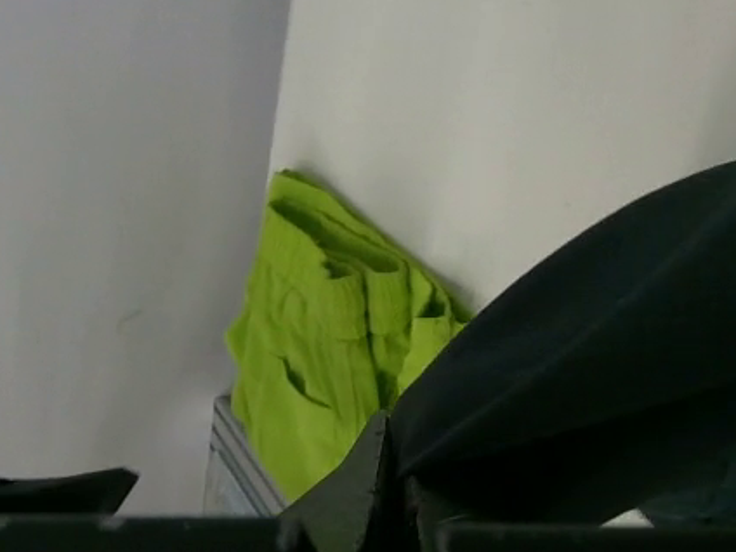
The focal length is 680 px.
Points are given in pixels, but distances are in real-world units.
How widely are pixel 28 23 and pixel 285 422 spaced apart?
0.42 meters

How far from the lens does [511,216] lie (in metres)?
0.45

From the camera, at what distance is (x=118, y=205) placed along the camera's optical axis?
71.5cm

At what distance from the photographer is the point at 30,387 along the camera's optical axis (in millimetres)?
743

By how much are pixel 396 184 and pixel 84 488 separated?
0.31 metres

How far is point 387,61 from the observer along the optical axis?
0.55 m

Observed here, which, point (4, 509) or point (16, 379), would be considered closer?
point (4, 509)

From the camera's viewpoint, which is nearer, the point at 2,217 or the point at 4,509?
the point at 4,509

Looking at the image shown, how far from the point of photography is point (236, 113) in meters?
0.74

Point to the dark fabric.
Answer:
(707, 318)

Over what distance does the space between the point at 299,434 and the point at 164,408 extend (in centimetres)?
29.7

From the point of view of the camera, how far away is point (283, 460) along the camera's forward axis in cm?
65.5

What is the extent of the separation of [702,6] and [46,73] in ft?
1.79

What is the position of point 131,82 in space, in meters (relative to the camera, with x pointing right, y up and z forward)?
(-0.227, 0.186, 0.672)

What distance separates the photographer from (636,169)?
0.37 meters

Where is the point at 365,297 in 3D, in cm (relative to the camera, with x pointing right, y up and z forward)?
(-0.2, -1.6, 51.8)

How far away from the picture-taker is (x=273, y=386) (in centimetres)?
65.7
